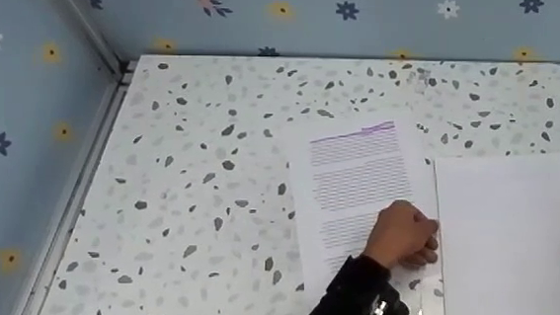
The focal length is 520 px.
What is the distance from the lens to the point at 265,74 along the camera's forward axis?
0.949m

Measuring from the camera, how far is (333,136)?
84.3 cm

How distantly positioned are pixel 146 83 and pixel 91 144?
5.49 inches

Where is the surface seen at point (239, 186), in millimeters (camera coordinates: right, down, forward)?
(-57, 44, 835)

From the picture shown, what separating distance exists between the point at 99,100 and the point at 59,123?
4.39 inches

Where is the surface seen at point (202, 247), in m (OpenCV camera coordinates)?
(-0.104, 0.129, 0.791)

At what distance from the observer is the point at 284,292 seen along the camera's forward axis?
72.5cm

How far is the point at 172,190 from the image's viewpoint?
33.59 inches

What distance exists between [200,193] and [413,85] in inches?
15.15

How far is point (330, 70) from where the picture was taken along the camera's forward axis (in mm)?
924

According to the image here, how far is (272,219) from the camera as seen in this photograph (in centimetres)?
79.2

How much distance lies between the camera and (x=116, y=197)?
0.868 meters

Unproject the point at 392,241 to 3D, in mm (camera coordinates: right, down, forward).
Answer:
(135, 102, 618)

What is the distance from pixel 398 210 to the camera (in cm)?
67.0

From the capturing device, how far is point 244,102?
924 mm

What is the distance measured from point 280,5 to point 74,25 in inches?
13.07

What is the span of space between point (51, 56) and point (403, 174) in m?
0.576
